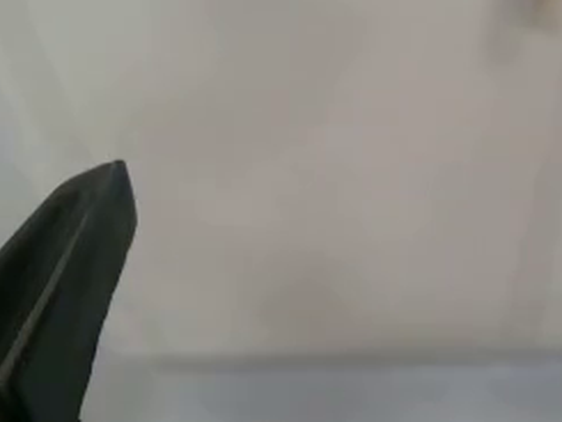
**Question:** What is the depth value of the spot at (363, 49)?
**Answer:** 48.4 centimetres or so.

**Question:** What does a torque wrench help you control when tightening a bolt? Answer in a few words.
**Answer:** How tightly it's turned

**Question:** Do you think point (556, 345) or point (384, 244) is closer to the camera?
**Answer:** Point (384, 244) is closest.

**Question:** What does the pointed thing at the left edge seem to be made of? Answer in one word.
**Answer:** Plastic

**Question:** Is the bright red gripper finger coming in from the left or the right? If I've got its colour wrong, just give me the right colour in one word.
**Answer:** Black

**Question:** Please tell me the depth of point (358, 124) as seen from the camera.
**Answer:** Maybe 53.1 centimetres.

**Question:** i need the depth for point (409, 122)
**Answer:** It's about 52.6 centimetres away.

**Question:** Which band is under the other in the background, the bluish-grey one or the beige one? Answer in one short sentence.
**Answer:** The bluish-grey band is under the beige one.

